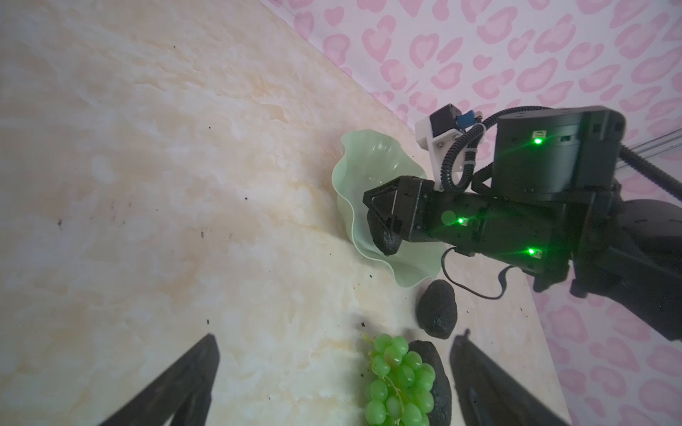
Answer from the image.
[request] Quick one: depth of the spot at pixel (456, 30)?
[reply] That's 47.3 centimetres.
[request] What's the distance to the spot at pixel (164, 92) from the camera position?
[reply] About 26.3 centimetres.
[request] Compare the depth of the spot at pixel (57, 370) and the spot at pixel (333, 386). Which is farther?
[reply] I think the spot at pixel (333, 386).
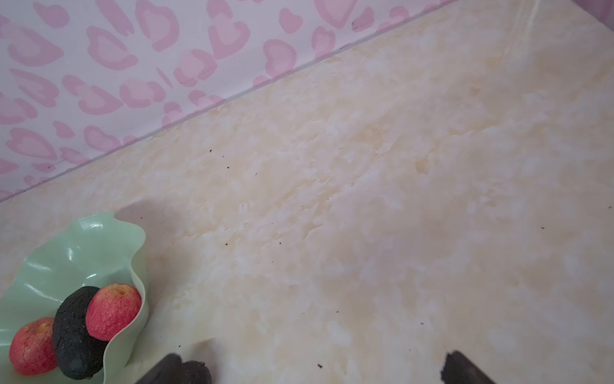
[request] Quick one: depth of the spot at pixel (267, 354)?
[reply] That's 25.6 centimetres.
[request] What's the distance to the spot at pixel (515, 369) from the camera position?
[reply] About 19.3 centimetres.
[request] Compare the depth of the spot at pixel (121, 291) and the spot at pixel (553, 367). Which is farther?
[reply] I think the spot at pixel (121, 291).
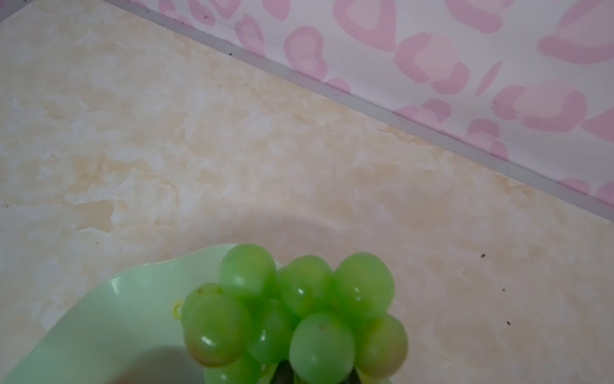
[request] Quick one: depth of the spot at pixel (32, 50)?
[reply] That's 34.3 centimetres.
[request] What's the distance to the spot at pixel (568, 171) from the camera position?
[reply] About 30.4 centimetres.
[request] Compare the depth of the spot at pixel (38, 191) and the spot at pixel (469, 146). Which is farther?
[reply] I think the spot at pixel (469, 146).
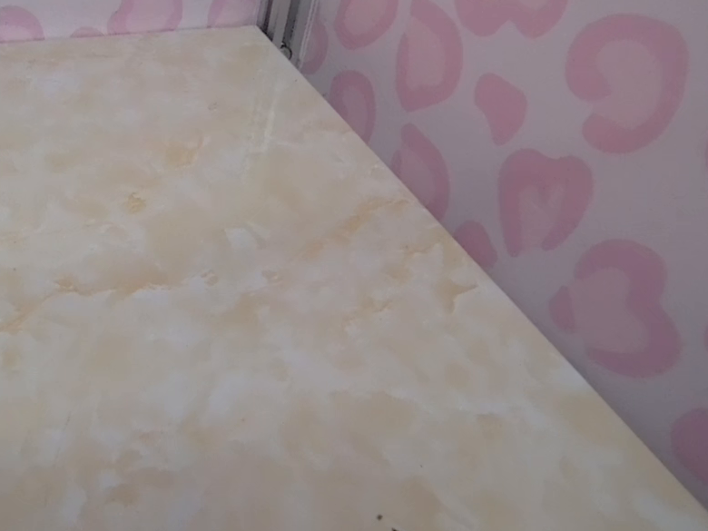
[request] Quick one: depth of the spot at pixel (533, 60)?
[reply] That's 36.3 centimetres.
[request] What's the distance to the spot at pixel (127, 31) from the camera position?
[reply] About 43.7 centimetres.
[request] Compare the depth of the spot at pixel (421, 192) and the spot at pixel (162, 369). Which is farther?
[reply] I think the spot at pixel (421, 192).
